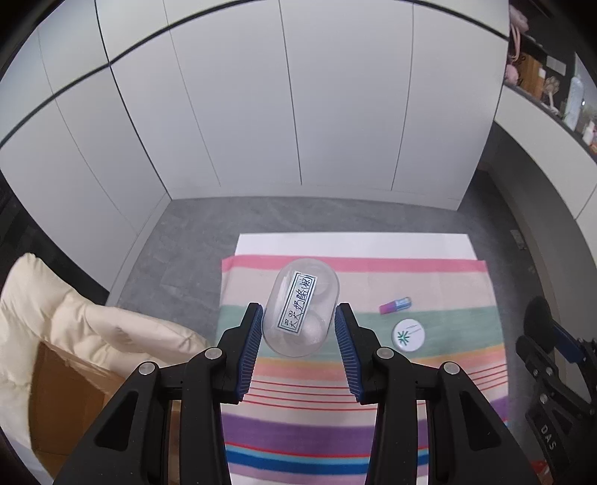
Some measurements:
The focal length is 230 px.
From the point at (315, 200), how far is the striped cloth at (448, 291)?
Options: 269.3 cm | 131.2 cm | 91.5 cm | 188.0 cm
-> 91.5 cm
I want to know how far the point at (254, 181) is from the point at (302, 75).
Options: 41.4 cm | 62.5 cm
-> 62.5 cm
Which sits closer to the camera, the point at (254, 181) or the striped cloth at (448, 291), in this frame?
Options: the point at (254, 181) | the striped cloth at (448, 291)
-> the striped cloth at (448, 291)
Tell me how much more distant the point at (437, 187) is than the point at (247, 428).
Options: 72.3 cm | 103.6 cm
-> 72.3 cm
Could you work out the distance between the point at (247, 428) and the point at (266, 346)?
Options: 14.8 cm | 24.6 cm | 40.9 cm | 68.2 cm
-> 14.8 cm
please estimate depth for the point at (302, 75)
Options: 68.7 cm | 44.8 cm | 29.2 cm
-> 68.7 cm
